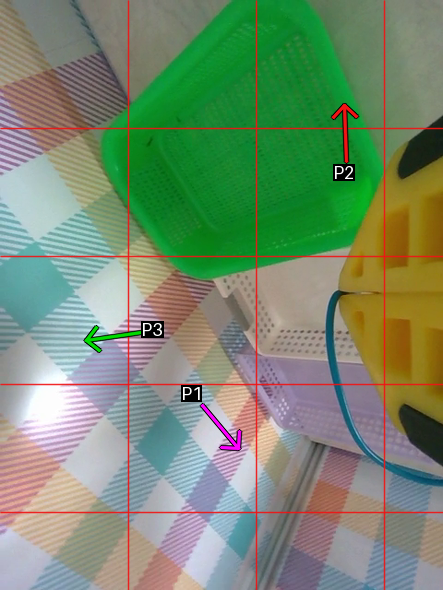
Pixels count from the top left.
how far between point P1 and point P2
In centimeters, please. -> 69.2
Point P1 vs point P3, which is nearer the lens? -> point P3
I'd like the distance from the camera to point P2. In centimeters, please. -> 32.6
